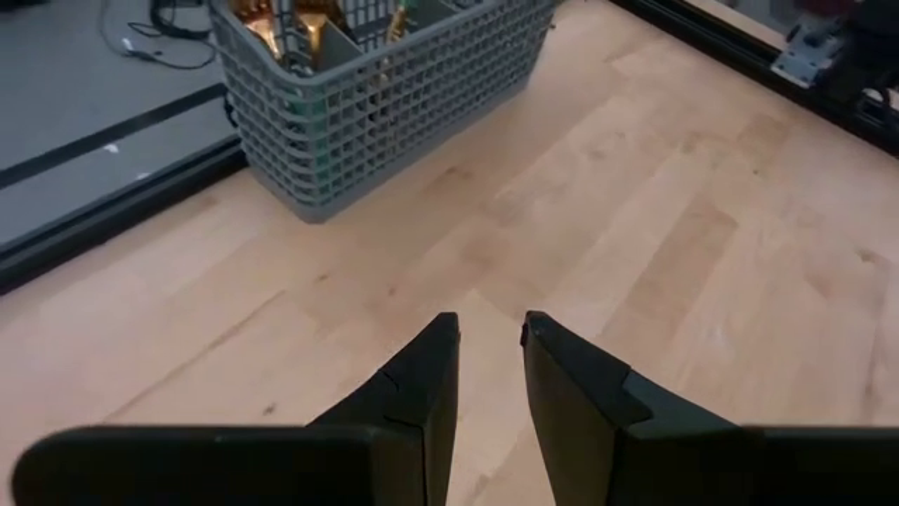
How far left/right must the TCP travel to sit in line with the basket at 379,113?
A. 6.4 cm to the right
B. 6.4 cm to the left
B.
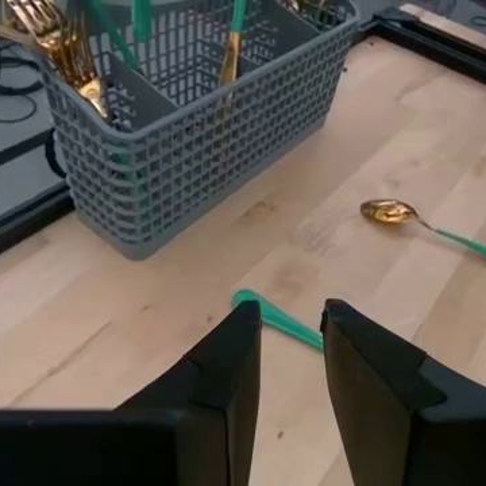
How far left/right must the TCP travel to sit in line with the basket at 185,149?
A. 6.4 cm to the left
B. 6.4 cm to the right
A.
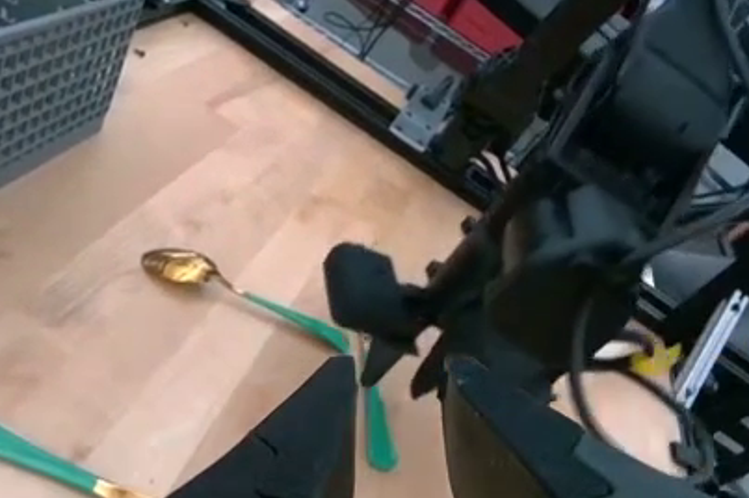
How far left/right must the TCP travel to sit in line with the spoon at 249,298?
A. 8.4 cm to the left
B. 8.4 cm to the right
A.
